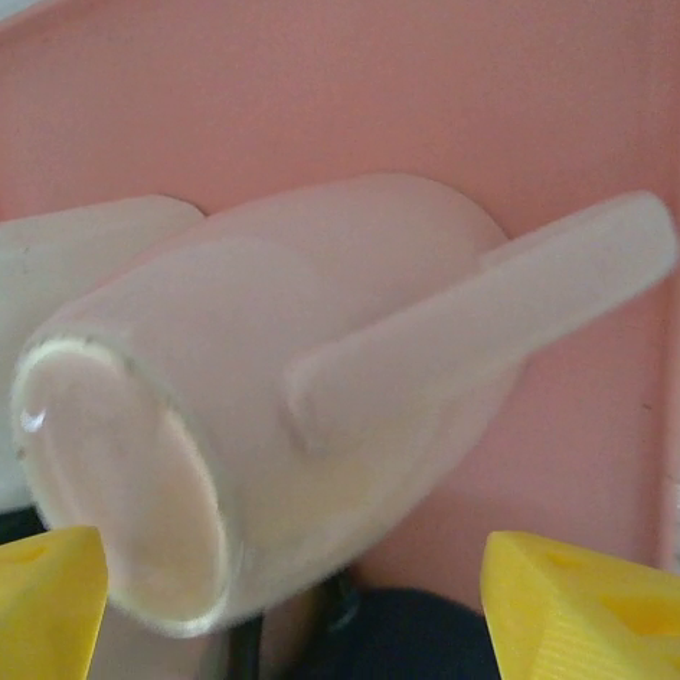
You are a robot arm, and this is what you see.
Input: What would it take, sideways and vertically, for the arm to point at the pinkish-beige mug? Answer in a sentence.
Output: Depth aside, aligning with the pinkish-beige mug needs a move of 0.3 inches left and 1.1 inches up.
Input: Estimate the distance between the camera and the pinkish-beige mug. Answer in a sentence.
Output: The distance between the camera and the pinkish-beige mug comes out to 3.2 inches.
